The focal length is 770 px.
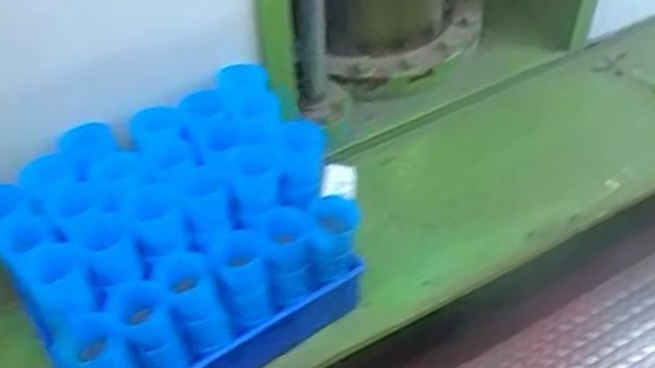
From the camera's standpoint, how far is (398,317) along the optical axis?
3.745ft

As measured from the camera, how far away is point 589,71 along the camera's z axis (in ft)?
4.740

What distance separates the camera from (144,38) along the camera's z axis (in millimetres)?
1047

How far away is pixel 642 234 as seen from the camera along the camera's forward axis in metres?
1.684

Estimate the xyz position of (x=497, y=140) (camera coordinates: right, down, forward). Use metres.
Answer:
(0.307, -0.078, 1.383)

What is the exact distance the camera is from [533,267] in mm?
1623

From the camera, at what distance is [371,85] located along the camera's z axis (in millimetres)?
1347

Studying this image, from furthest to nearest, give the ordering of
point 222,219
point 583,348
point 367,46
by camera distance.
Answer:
point 583,348 → point 367,46 → point 222,219

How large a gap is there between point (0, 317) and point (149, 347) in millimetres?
333

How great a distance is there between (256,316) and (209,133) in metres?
0.244

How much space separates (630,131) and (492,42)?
302 mm

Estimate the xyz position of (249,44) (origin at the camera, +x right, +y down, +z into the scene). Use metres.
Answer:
(-0.107, -0.194, 1.082)

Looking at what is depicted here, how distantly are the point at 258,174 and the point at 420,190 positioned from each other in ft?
1.417

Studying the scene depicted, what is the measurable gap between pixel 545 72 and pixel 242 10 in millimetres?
665

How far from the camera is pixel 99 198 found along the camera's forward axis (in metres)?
0.935

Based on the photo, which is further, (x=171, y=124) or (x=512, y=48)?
(x=512, y=48)

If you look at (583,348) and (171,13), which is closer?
(171,13)

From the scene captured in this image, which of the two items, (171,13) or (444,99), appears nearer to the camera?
(171,13)

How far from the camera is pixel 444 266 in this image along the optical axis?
1.180 metres

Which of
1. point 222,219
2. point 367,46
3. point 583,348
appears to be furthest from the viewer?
point 583,348

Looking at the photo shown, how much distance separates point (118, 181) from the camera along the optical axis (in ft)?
3.125

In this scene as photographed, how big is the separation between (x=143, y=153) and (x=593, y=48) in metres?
0.900

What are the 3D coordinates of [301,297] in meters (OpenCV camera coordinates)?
(-0.034, 0.152, 1.033)
